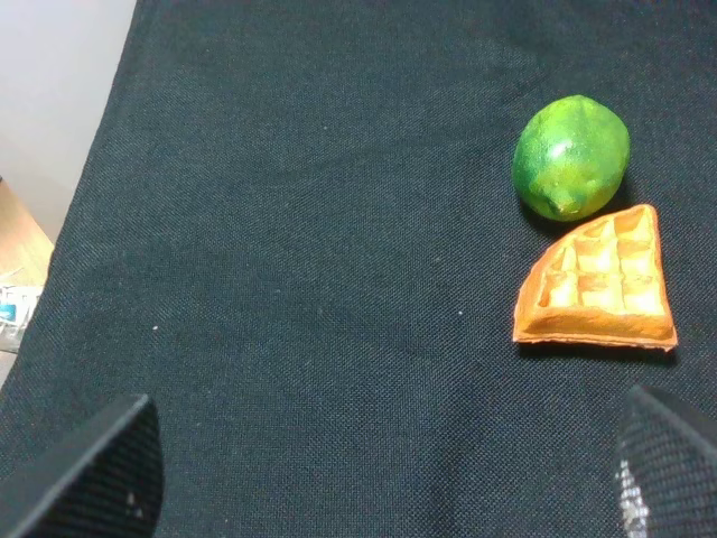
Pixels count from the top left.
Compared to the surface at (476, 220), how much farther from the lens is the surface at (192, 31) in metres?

0.094 m

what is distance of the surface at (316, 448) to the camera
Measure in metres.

0.356 m

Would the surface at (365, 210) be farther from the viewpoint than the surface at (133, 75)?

Nope

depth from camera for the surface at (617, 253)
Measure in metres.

0.381 m

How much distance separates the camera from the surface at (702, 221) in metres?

0.426 m

